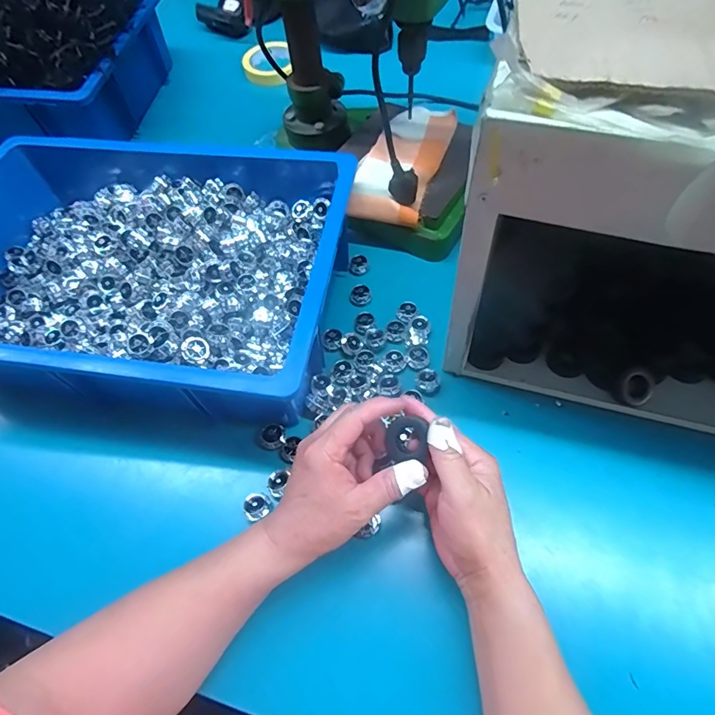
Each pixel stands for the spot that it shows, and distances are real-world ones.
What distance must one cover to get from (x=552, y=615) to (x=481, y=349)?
0.786ft

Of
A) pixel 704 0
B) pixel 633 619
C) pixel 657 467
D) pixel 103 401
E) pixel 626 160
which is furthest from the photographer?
pixel 103 401

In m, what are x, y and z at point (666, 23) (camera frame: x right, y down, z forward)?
(0.185, -0.200, 0.269)

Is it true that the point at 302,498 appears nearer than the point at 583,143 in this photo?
No

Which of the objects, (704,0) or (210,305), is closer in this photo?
(704,0)

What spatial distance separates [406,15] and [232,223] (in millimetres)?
274

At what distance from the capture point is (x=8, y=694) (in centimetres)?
29.2

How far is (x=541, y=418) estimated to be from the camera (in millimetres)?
447

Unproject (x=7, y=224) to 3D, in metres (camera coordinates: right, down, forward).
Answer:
(-0.511, -0.195, 0.657)

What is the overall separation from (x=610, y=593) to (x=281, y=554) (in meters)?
0.273

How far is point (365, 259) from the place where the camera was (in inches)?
21.74

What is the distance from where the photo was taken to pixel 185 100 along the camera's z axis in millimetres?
839

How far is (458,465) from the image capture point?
320 millimetres

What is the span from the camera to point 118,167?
0.585 m

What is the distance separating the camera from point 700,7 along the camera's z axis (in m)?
0.279

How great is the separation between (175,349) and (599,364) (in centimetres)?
42.0

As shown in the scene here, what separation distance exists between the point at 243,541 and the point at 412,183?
0.411 metres

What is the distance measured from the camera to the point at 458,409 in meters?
0.454

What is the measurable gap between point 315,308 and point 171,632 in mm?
266

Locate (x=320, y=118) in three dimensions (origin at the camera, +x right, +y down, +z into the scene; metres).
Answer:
(-0.049, -0.319, 0.598)

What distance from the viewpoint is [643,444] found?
0.425m

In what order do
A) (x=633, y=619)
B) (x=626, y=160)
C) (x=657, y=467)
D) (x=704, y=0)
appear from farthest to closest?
(x=657, y=467) → (x=633, y=619) → (x=704, y=0) → (x=626, y=160)

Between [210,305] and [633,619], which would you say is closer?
[633,619]
